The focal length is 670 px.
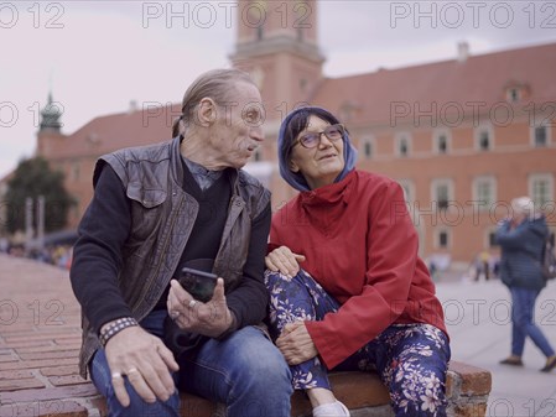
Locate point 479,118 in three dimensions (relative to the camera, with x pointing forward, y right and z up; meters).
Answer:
(40.96, 12.27, 5.50)

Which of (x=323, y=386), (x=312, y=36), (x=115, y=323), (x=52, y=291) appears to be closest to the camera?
(x=115, y=323)

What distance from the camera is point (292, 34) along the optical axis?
4656 centimetres

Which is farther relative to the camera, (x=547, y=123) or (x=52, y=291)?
(x=547, y=123)

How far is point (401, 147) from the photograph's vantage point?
43.7m

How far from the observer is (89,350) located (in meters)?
2.26

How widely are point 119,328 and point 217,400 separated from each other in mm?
531

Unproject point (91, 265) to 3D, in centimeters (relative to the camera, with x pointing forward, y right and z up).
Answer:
(211, -59, -18)

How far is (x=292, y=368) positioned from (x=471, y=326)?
7419mm

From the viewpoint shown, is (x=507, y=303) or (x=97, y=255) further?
(x=507, y=303)

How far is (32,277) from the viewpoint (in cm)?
883

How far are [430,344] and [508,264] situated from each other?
4821mm

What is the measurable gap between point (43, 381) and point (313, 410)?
124 centimetres

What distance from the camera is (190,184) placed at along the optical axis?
2.46 m

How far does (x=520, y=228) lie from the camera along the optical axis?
7.02 m

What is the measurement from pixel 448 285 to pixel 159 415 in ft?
56.7

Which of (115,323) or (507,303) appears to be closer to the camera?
(115,323)

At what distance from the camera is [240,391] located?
6.93 feet

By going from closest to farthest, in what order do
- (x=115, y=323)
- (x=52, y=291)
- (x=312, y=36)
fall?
(x=115, y=323) → (x=52, y=291) → (x=312, y=36)

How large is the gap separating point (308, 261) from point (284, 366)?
0.72m

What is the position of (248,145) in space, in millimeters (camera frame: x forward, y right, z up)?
(2541, -113, 240)

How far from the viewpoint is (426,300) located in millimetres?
2691

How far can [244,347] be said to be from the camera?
219 cm
